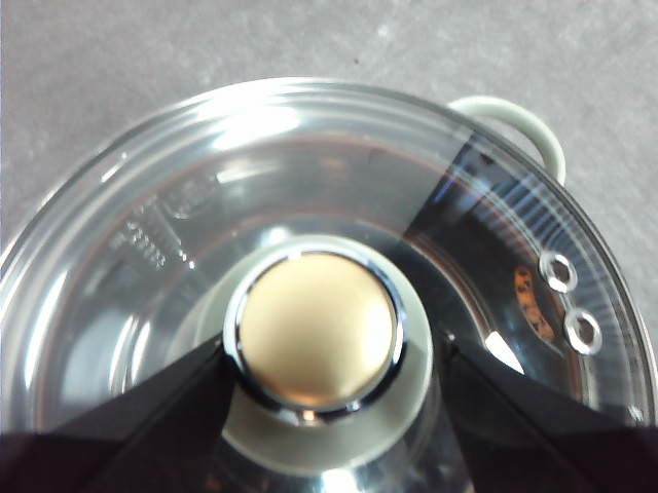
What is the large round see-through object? a glass pot lid
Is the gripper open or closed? The dark fingers at the bottom are apart, so it looks open.
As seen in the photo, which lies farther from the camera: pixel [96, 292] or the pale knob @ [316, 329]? pixel [96, 292]
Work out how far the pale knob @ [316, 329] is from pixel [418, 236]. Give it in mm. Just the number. 133
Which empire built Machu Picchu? The Inca Empire built Machu Picchu.
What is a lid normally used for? It covers a pot or pan to keep in heat and steam.
